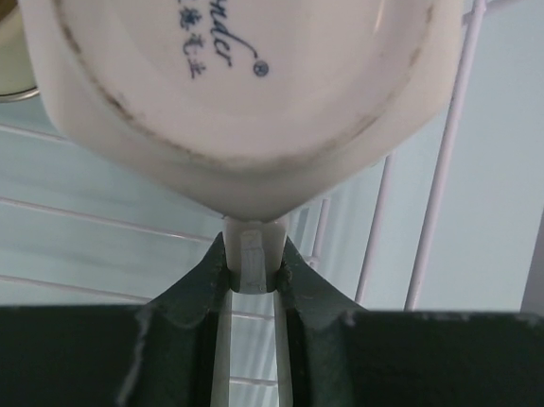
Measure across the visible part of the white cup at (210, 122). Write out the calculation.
Actual size ≈ 7.7 cm
Edge pixels: (52, 122), (426, 122)
Apparent size = 426 − 52 = 374 px
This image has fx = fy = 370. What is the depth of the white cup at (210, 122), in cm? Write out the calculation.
Depth = focal length × actual size / apparent size = 370 × 7.7 / 374 = 7.6 cm
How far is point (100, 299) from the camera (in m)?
0.171
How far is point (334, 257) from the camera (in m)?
0.186
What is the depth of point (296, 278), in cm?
9.7
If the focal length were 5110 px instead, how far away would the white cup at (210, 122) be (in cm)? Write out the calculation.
Depth = focal length × actual size / apparent size = 5110 × 7.7 / 374 = 105.2 cm
